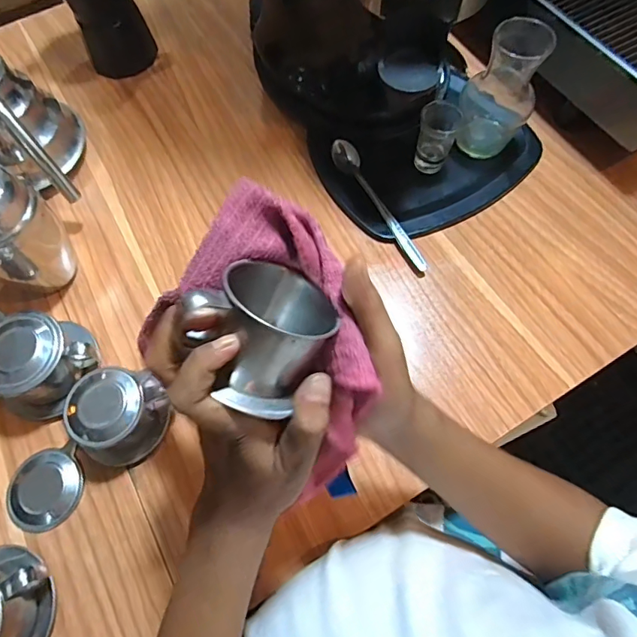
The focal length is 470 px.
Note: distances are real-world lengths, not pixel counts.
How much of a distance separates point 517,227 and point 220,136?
356 millimetres

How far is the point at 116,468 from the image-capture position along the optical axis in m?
0.404

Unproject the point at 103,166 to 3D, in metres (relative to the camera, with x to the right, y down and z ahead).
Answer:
(-0.253, -0.181, 0.524)

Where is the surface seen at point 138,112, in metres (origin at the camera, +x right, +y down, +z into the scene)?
(-0.226, -0.260, 0.556)

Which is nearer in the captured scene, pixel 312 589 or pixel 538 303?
pixel 312 589

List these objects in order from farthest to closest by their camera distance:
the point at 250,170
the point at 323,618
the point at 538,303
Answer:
the point at 250,170 → the point at 538,303 → the point at 323,618

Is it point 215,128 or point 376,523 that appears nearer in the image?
point 376,523

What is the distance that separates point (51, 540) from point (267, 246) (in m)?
0.320

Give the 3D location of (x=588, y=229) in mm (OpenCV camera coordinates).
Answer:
(283, -96, 496)

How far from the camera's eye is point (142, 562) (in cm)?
38.2

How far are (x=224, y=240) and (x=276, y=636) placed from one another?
24.9 centimetres

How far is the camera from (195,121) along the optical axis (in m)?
0.551

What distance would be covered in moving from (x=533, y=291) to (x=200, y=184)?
37.3 centimetres

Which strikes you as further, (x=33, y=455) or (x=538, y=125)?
(x=538, y=125)

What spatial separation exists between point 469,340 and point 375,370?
23.9cm

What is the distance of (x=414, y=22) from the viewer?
36.1cm

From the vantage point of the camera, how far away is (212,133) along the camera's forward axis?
0.544 metres

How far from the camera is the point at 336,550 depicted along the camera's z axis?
358mm

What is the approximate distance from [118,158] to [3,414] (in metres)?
0.302

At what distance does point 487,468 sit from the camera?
12.30 inches

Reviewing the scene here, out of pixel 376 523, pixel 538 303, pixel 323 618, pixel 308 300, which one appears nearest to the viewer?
pixel 308 300

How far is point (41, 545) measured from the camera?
15.06 inches

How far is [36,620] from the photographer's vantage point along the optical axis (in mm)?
359
